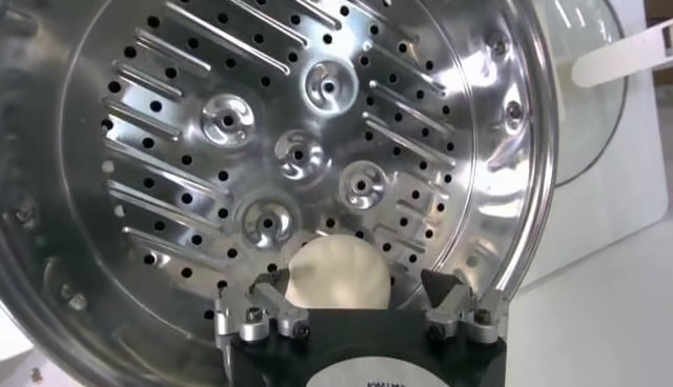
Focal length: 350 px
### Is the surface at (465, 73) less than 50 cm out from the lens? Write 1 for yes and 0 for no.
1

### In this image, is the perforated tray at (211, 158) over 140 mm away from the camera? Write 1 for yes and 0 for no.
1

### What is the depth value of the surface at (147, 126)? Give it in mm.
212 mm.

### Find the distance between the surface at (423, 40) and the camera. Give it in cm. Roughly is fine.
26 cm.

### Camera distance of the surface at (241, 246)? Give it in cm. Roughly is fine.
24 cm.

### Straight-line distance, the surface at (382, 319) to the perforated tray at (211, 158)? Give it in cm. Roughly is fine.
15 cm.

